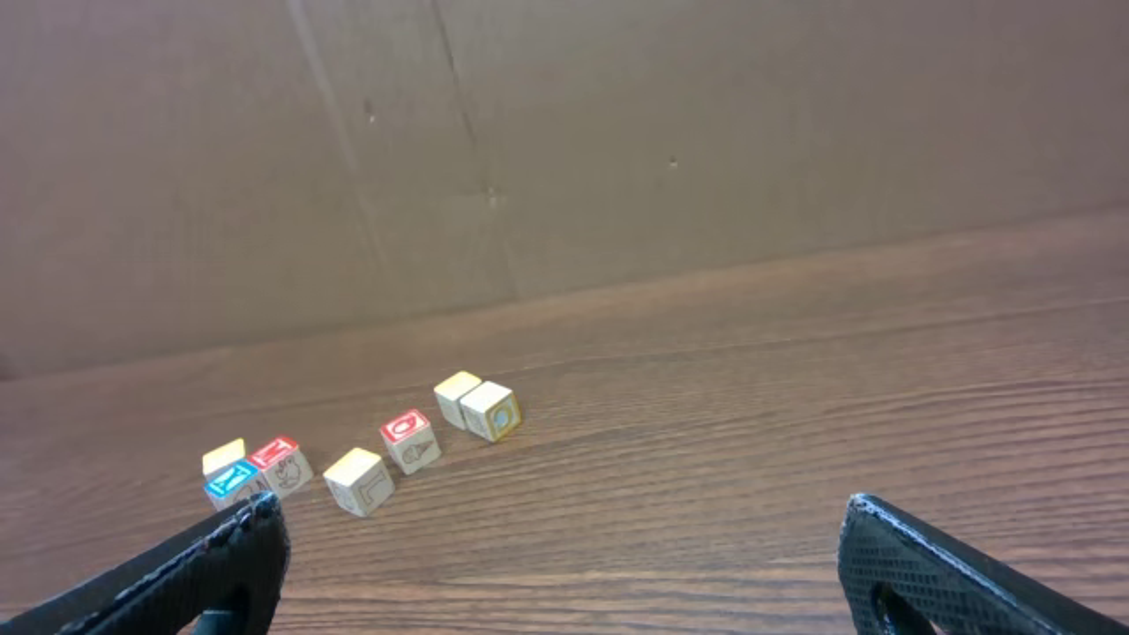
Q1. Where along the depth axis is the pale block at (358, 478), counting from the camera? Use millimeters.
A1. Approximately 378mm.

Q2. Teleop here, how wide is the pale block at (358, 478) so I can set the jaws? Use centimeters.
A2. Approximately 3.8cm.

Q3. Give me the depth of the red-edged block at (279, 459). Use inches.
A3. Approximately 16.4in.

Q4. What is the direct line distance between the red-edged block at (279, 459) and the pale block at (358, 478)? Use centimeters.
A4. Approximately 8.2cm.

